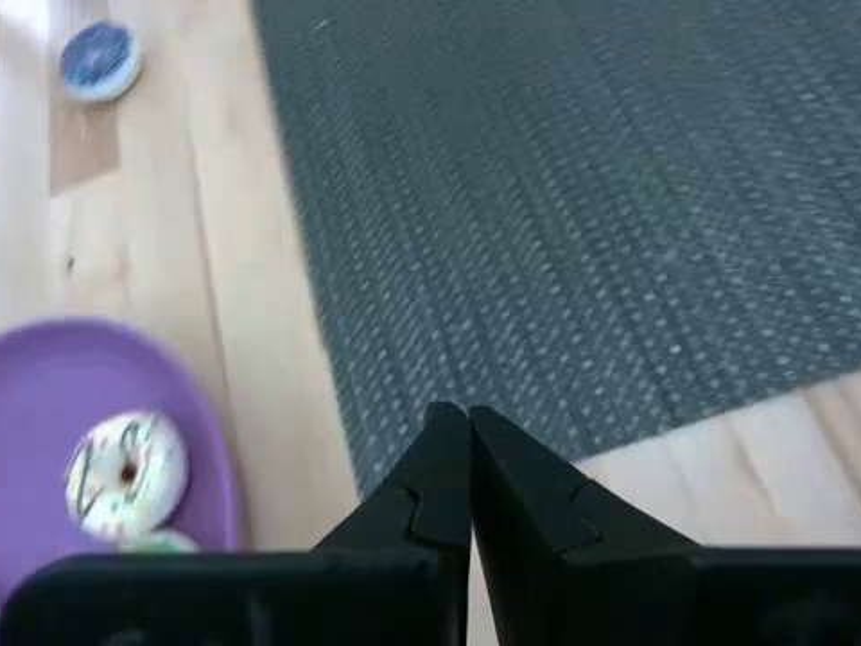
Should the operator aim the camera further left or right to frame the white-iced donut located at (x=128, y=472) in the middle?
Left.

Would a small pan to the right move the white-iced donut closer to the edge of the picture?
Yes.

